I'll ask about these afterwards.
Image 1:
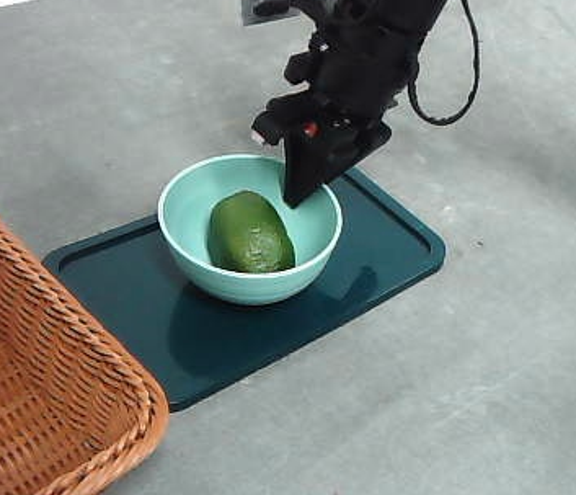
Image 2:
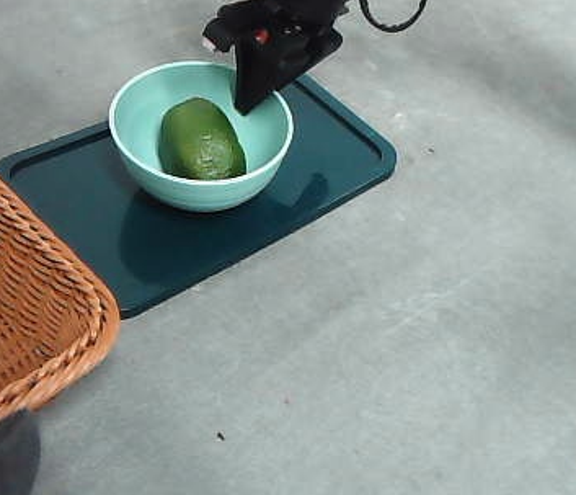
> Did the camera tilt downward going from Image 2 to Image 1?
No
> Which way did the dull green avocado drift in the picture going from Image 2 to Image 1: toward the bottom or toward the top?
Toward the bottom
